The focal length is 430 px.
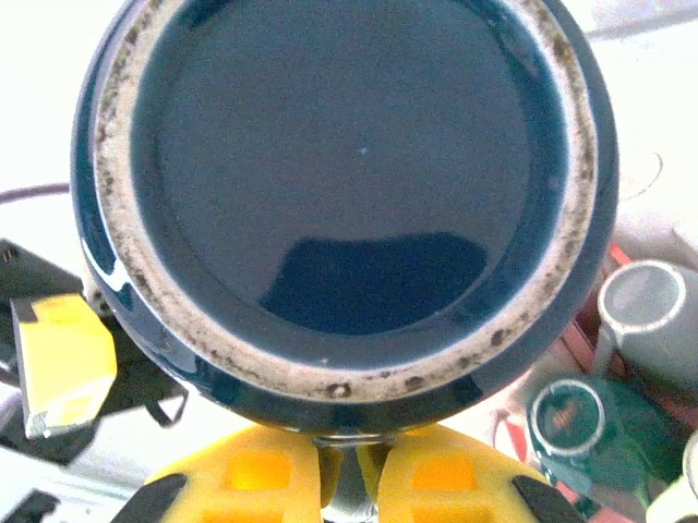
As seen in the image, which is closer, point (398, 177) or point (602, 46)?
point (398, 177)

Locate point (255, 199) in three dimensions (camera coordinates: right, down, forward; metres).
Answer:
(-0.014, -0.010, 0.064)

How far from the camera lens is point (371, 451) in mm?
71

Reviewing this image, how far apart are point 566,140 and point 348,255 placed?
3.6 centimetres

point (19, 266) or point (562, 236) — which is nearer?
point (562, 236)

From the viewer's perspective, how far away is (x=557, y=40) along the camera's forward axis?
0.198ft

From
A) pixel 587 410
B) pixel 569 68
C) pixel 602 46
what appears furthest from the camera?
pixel 602 46

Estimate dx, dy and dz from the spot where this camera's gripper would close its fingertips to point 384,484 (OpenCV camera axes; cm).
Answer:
(0.4, -0.5, -3.2)

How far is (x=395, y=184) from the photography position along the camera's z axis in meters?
0.064

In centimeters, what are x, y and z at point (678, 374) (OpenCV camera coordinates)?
(21.2, 7.0, 27.3)

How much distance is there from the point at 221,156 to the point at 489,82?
4.2cm

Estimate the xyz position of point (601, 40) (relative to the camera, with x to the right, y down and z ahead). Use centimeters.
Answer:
(35.7, -31.7, 60.1)

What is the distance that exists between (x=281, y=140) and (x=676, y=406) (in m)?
0.355

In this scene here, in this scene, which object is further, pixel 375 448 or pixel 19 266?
pixel 19 266

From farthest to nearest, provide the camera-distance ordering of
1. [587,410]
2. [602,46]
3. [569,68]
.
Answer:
1. [602,46]
2. [587,410]
3. [569,68]

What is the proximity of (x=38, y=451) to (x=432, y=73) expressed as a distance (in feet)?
1.226

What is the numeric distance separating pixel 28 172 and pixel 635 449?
27.36 inches

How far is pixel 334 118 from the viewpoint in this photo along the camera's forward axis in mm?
64

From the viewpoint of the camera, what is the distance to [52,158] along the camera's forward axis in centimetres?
55.4

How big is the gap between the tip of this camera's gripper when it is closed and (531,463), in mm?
327

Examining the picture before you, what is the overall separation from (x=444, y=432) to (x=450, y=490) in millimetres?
19

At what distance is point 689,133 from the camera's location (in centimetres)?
42.2

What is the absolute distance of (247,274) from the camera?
6.3 cm

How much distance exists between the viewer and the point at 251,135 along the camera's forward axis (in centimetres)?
6.4

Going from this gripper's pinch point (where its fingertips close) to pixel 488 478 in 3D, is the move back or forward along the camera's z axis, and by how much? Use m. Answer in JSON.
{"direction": "back", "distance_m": 0.031}

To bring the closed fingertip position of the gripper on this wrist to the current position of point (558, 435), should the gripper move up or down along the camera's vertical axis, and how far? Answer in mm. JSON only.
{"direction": "down", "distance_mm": 70}

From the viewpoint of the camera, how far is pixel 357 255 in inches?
2.50
